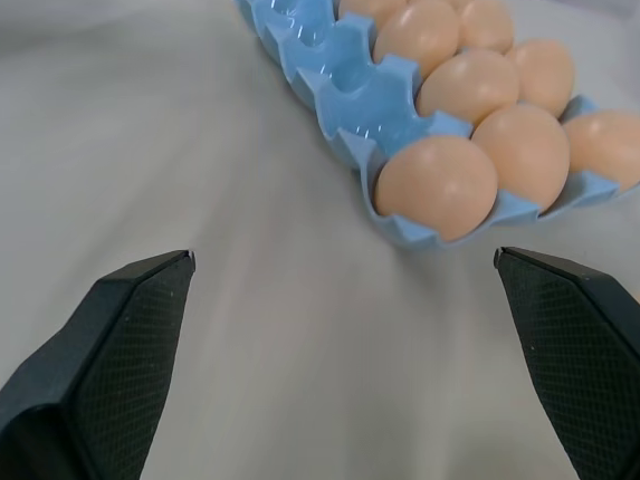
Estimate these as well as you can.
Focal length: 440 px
In terms of distance from the camera, does the surface at (x=334, y=223) exceed the surface at (x=512, y=257)? Yes or no? Answer: yes
is the surface at (x=601, y=313) behind the surface at (x=242, y=247) depth-wise
Yes or no? Answer: no
If I'm looking through this camera, how far away is the surface at (x=369, y=152) in cm? Round it. Digits only. Answer: 18
Estimate the distance that separates the surface at (x=369, y=152) and the surface at (x=242, y=247). In cm, please. Round it. Digits only. Answer: 6
Find the distance between the surface at (x=362, y=173) and the camera. In cm, please. Round it. Digits only. Answer: 18
Not the pixel distance, the real one: how far is the surface at (x=601, y=313) from the surface at (x=432, y=352) in cm? Round it. Digits only. Answer: 9
How far does the surface at (x=362, y=173) sit from the surface at (x=334, y=223) in cm? Round it. Digits only. Answer: 3
